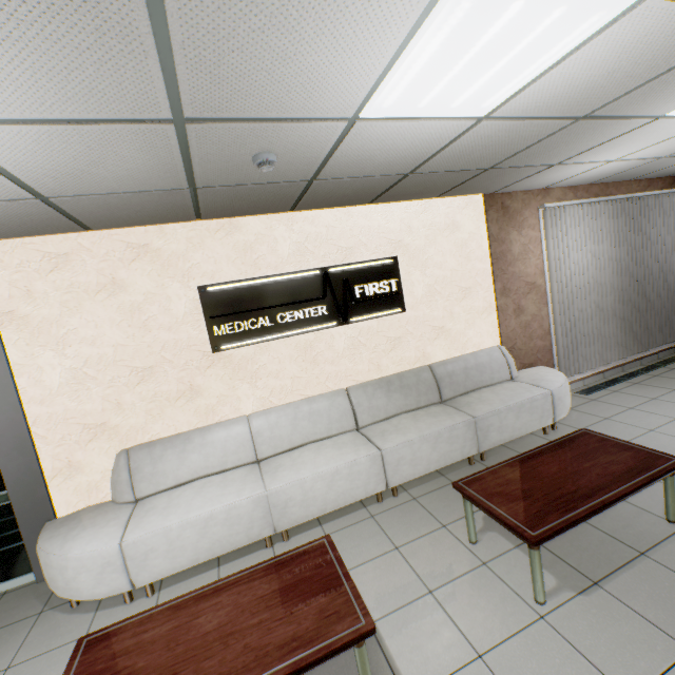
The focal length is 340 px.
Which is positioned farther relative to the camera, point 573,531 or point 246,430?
point 246,430

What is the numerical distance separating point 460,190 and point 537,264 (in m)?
1.95

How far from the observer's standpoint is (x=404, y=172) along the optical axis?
3.24 meters

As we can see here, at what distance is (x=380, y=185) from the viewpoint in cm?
351

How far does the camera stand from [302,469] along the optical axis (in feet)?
11.0

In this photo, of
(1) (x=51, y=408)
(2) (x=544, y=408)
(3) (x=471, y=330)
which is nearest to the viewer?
(1) (x=51, y=408)

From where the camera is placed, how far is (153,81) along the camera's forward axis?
145 centimetres

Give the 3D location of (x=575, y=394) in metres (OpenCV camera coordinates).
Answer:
(3.83, 0.93, 5.44)

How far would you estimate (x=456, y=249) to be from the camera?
4762 millimetres

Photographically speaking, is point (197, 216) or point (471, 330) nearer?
point (197, 216)

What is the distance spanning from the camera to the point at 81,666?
1834 mm

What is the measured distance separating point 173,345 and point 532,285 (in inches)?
203

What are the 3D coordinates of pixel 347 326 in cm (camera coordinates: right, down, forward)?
(13, -14, 429)

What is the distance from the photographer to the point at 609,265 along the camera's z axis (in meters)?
5.64

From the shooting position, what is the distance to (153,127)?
1.78m

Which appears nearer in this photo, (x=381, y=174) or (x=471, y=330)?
(x=381, y=174)

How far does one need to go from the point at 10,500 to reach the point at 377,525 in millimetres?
3593

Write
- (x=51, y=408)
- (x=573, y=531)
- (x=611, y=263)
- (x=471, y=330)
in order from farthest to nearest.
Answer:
1. (x=611, y=263)
2. (x=471, y=330)
3. (x=51, y=408)
4. (x=573, y=531)

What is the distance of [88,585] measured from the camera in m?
2.75

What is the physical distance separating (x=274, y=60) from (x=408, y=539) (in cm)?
351

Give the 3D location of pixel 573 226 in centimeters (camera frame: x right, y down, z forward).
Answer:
(369, -174, 529)

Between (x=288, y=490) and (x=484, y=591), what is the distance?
68.9 inches

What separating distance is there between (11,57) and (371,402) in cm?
382
